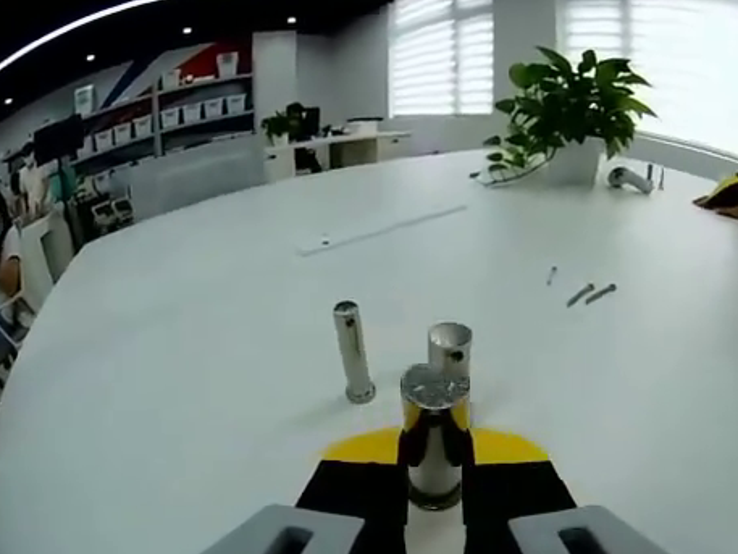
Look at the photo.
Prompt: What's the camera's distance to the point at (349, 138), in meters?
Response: About 3.045 m

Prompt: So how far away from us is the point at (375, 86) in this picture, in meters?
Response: About 4.034 m

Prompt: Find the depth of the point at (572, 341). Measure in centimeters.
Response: About 21.6 cm

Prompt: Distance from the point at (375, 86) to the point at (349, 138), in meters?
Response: About 1.579 m

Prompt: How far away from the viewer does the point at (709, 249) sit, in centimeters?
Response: About 32.7 cm

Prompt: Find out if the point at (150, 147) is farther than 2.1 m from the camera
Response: Yes

